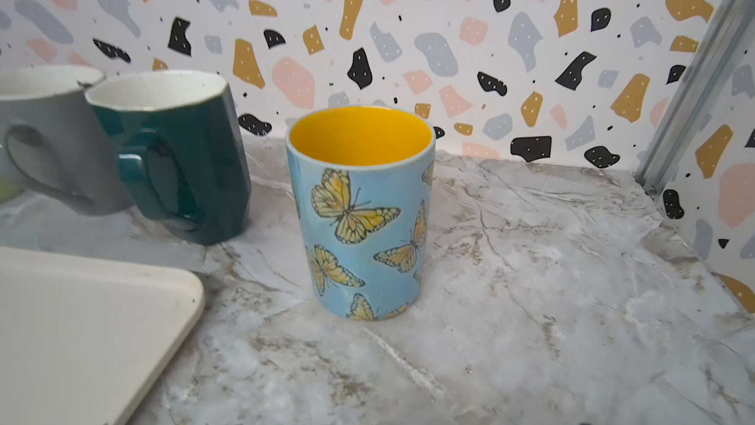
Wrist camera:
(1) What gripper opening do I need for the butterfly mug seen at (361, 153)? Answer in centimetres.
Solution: 7.5 centimeters
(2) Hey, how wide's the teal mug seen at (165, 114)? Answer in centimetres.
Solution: 8.6 centimeters
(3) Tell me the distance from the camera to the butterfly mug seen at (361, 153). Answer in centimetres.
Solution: 23.2 centimeters
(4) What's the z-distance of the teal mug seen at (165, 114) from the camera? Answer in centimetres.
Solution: 20.9 centimeters
